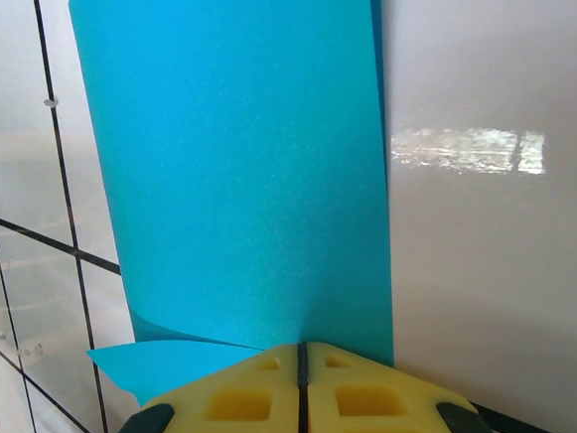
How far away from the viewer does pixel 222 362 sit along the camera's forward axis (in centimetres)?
11.3

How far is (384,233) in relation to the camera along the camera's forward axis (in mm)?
75

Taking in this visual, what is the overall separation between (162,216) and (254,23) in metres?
0.059

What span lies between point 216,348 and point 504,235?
83mm

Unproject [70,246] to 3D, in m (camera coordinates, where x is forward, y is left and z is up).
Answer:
(0.163, 0.090, -0.013)

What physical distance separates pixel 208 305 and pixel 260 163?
0.153 ft

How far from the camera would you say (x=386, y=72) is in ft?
0.225

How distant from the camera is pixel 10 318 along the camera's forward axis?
0.235 m

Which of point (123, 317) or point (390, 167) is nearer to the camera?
point (390, 167)

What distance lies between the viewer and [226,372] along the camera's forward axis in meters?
0.074

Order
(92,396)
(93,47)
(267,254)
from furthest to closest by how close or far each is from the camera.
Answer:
(92,396), (93,47), (267,254)

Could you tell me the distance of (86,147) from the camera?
0.137 m

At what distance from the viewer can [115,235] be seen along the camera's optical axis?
0.136 m

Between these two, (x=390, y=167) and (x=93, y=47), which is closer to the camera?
(x=390, y=167)

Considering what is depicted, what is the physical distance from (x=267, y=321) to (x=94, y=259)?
8.8 centimetres

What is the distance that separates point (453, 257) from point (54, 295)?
0.603 feet

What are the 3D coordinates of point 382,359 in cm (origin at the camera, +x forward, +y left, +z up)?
(8.1, -2.0, -3.0)

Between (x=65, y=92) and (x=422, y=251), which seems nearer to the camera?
(x=422, y=251)

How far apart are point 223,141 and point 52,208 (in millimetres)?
112

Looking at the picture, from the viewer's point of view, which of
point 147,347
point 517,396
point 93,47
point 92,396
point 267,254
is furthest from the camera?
point 92,396

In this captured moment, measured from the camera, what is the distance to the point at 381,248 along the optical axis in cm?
7.6

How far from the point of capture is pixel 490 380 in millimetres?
69

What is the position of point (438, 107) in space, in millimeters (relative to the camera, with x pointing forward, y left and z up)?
(65, -25, 18)
